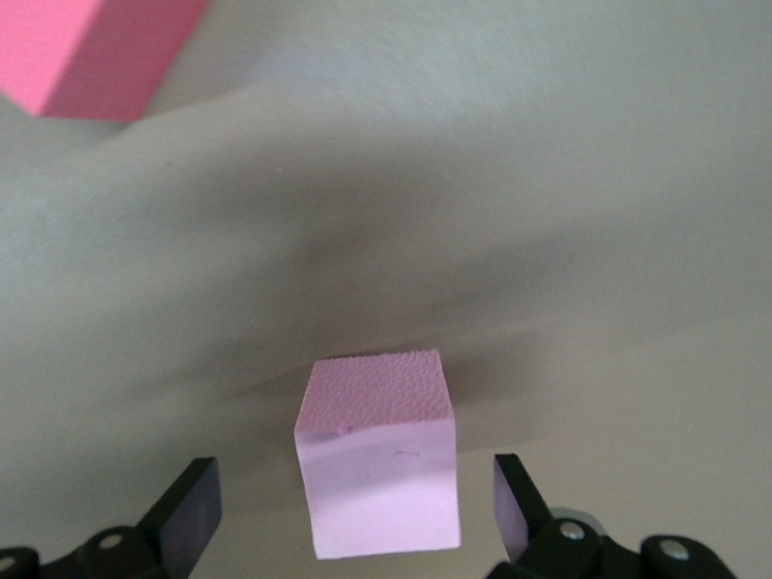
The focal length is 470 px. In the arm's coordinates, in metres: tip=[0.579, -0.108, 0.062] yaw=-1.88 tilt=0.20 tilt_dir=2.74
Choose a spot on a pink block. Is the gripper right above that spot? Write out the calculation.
Pink block: at (376, 422)
Where the gripper would land: (359, 446)
Gap right in the picture ~ 0.007 m
Gap up in the picture ~ 0.008 m
Picture right, in the arm's axes = (cos(yaw), sin(yaw)) = (cos(-1.88), sin(-1.88)) = (-0.304, -0.953)
Picture up, in the arm's axes = (-sin(yaw), cos(yaw)) = (0.953, -0.304)
Move = gap right * picture right + gap up * picture up = 0.007 * (-0.304, -0.953) + 0.008 * (0.953, -0.304) = (0.005, -0.009) m
Goal = tip + move = (0.579, -0.108) + (0.005, -0.009) = (0.584, -0.117) m
Length of the move = sqrt(0.005**2 + (-0.009)**2) = 0.010 m
Lined up (within 0.02 m)? 0.010 < 0.02, so yes
